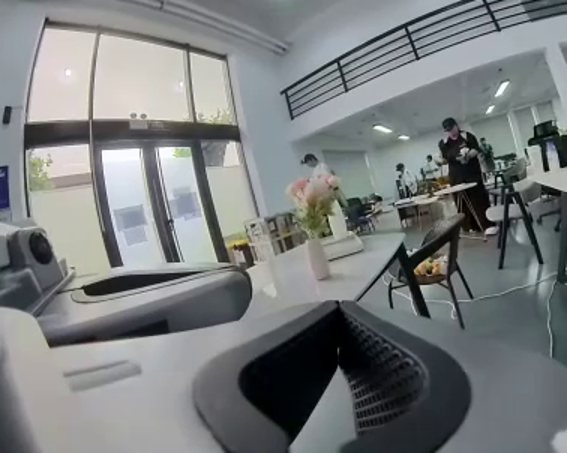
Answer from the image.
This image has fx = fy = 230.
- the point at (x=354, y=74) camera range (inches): 145
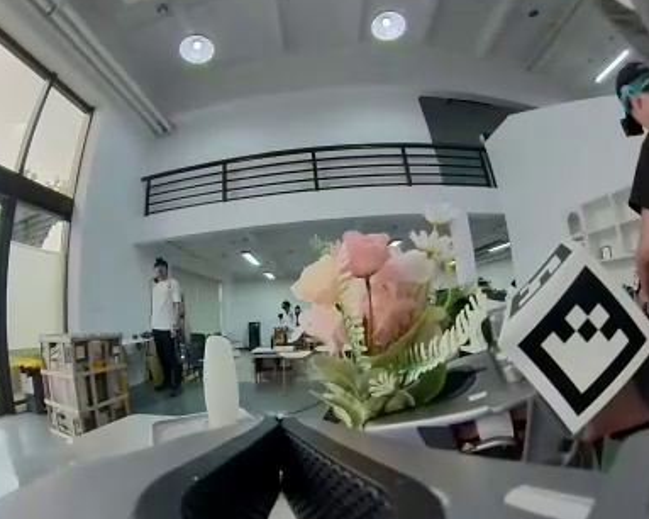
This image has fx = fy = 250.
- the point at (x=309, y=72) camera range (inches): 172
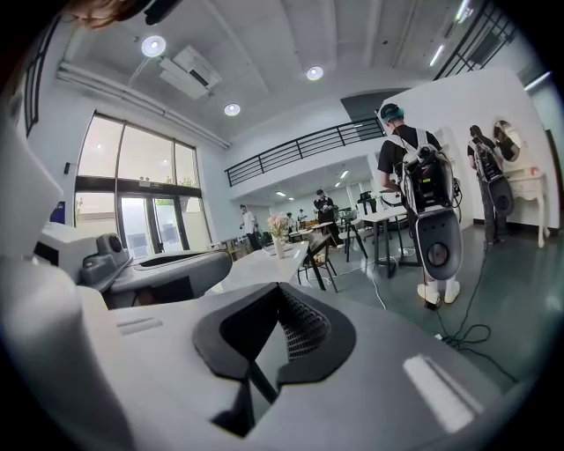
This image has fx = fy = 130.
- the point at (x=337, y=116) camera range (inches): 149
